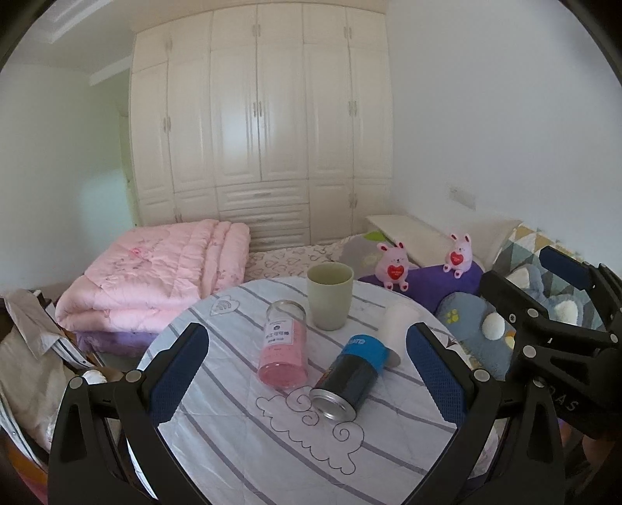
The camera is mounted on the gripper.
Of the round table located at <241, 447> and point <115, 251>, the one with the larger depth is point <115, 251>.
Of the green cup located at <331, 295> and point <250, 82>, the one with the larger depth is point <250, 82>.
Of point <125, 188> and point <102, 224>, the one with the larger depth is point <125, 188>.
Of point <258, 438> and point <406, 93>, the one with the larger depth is point <406, 93>.
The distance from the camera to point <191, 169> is 1.8 m.
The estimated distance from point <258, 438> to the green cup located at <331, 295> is 0.2 m.
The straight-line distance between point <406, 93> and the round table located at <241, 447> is 2.2 m.
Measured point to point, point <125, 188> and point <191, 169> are 1.8 m apart.
